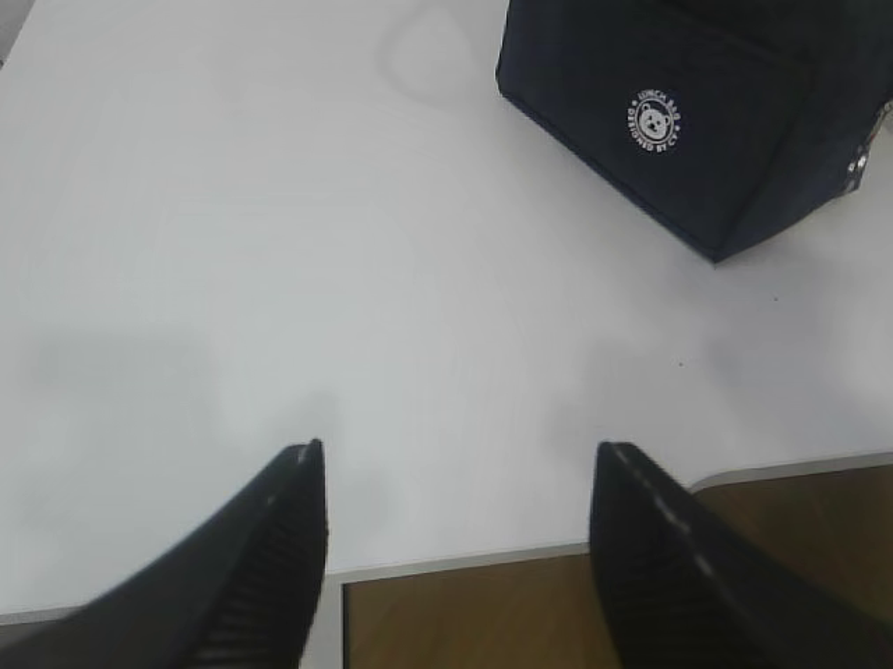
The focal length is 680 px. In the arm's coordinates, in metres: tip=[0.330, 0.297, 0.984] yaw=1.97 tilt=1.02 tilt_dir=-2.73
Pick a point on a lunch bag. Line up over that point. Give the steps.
Lunch bag: pixel (698, 112)
Going straight down, the gripper lands: below the image
Error right in the image ~ 0.115 m
Error up in the image ~ 0.231 m
Image right, in the arm's axes = (cos(yaw), sin(yaw)) = (cos(1.97), sin(1.97)) = (-0.389, 0.921)
Image up, in the arm's axes = (-sin(yaw), cos(yaw)) = (-0.921, -0.389)
Move = error right * image right + error up * image up = 0.115 * (-0.389, 0.921) + 0.231 * (-0.921, -0.389) = (-0.257, 0.016) m
Goal = tip + move = (0.330, 0.297) + (-0.257, 0.016) = (0.073, 0.313) m
Distance to move = sqrt((-0.257)**2 + 0.016**2) = 0.257 m
Lined up already (within 0.02 m)? 0.257 >= 0.02, so no
